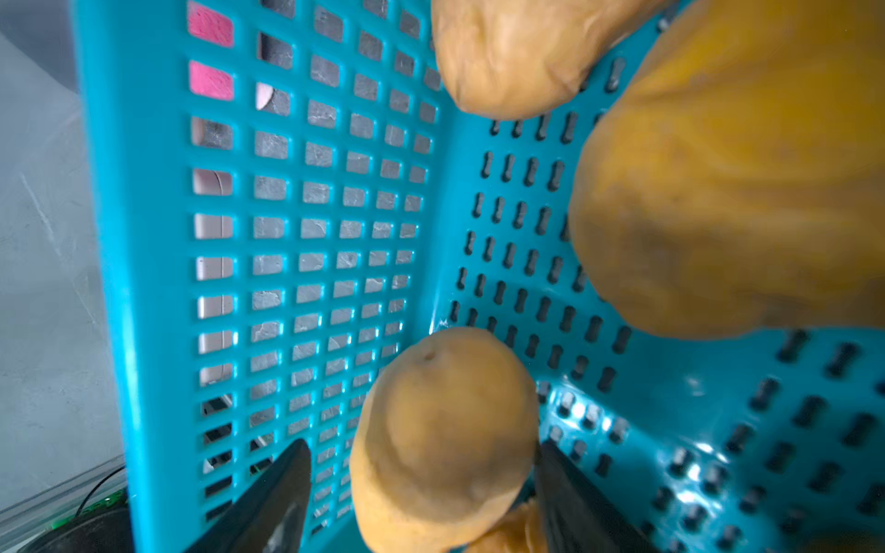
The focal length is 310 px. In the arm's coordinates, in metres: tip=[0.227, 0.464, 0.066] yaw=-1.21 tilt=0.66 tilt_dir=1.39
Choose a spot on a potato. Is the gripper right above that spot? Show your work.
Potato: pixel (465, 488)
Spot straight below the gripper: (428, 453)
Error right in the image ~ 0.016 m
Error up in the image ~ -0.001 m
Image right, in the arm's axes = (cos(yaw), sin(yaw)) = (cos(-1.21), sin(-1.21)) = (0.353, -0.936)
Image up, in the arm's axes = (-sin(yaw), cos(yaw)) = (0.936, 0.353)
Move = error right * image right + error up * image up = 0.016 * (0.353, -0.936) + (-0.001) * (0.936, 0.353) = (0.005, -0.015) m
Goal = tip + move = (0.227, 0.464) + (0.005, -0.015) = (0.232, 0.449) m
Length of the move = sqrt(0.005**2 + (-0.015)**2) = 0.016 m
Lined up (within 0.02 m)? 0.016 < 0.02, so yes
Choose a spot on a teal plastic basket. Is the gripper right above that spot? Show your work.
Teal plastic basket: pixel (392, 233)
Spot straight below the gripper: (428, 453)
Error right in the image ~ -0.032 m
Error up in the image ~ 0.062 m
Image right, in the arm's axes = (cos(yaw), sin(yaw)) = (cos(-1.21), sin(-1.21)) = (0.353, -0.936)
Image up, in the arm's axes = (-sin(yaw), cos(yaw)) = (0.936, 0.353)
Move = error right * image right + error up * image up = -0.032 * (0.353, -0.936) + 0.062 * (0.936, 0.353) = (0.047, 0.052) m
Goal = tip + move = (0.227, 0.464) + (0.047, 0.052) = (0.274, 0.516) m
Length of the move = sqrt(0.047**2 + 0.052**2) = 0.070 m
Lined up (within 0.02 m)? 0.070 >= 0.02, so no
